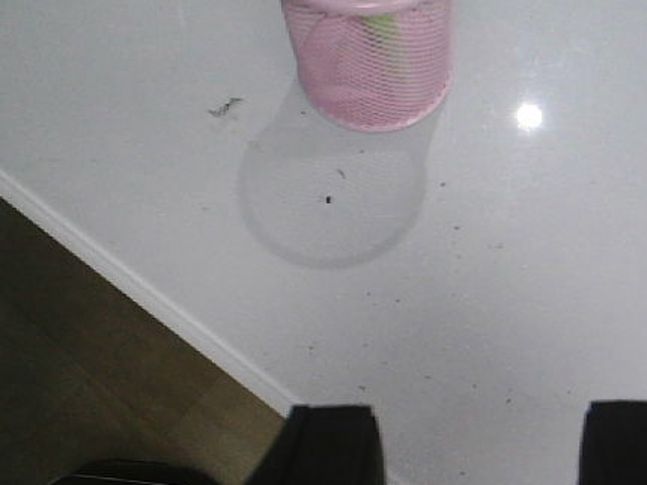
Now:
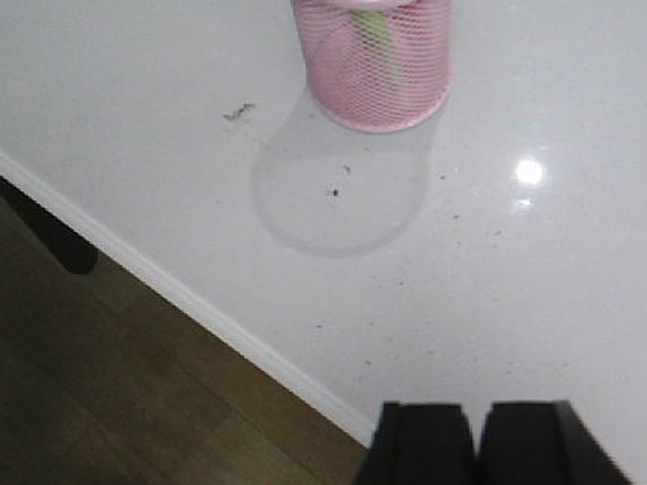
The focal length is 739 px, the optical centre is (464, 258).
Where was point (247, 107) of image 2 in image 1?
[234, 102]
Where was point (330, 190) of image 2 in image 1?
[322, 196]
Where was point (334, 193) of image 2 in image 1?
[327, 199]
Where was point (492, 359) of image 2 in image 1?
[492, 384]
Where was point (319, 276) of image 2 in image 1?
[311, 291]
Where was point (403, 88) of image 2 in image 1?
[401, 89]
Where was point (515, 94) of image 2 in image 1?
[520, 89]
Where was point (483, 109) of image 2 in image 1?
[486, 106]
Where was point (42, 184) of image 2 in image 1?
[15, 186]
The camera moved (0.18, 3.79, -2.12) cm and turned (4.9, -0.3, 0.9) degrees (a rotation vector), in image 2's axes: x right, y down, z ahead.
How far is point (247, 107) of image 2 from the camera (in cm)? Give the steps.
Match in image 1: (234, 102)
Lens distortion: small
With the camera's turn undone = (234, 102) rotated by (-4.9, 0.3, -0.9) degrees = (240, 171)
Parallax in y = 171 - 107 = 64 px
Pixels from centre = 171 - 258 = -87 px
Depth = (focal length · move down - pixels from centre · move ahead) / parallax = (739 · 3.79 - (-87) · (-2.12)) / 64 = (2800.81 - 184.44) / 64 = 2616.37 / 64 = 40.9 cm
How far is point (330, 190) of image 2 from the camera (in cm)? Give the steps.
Match in image 1: (322, 196)
Lens distortion: small
With the camera's turn undone = (322, 196) rotated by (-4.9, 0.3, -0.9) degrees = (326, 262)
Parallax in y = 262 - 190 = 72 px
Pixels from centre = 262 - 258 = 4 px
Depth = (focal length · move down - pixels from centre · move ahead) / parallax = (739 · 3.79 - 4 · (-2.12)) / 72 = (2800.81 - (-8.48)) / 72 = 2809.29 / 72 = 39.0 cm
